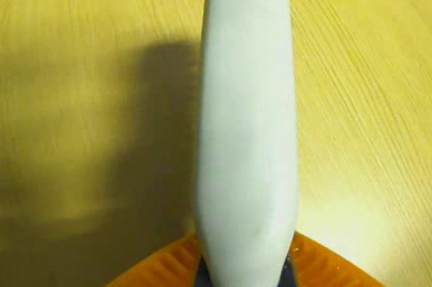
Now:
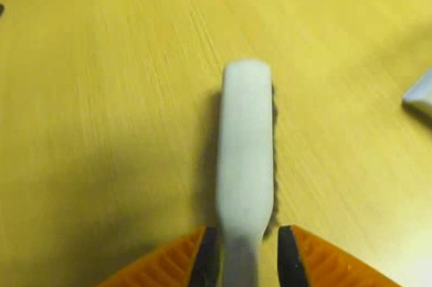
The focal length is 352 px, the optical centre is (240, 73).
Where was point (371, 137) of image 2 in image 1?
[321, 117]
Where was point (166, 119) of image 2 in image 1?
[85, 66]
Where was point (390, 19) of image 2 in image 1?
out of view
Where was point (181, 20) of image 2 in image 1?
out of view
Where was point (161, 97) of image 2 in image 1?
[83, 39]
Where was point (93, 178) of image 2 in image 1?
out of view
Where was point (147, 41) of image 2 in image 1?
out of view
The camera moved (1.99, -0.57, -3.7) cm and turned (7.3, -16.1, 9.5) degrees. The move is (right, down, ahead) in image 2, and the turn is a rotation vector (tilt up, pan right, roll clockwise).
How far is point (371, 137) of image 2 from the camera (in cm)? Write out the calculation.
Match in image 1: (321, 117)
Lens distortion: too large to triangulate
Estimated depth ≈ 20.1 cm
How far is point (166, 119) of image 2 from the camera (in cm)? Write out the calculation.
Match in image 1: (85, 66)
Lens distortion: too large to triangulate
Estimated depth ≈ 22.4 cm
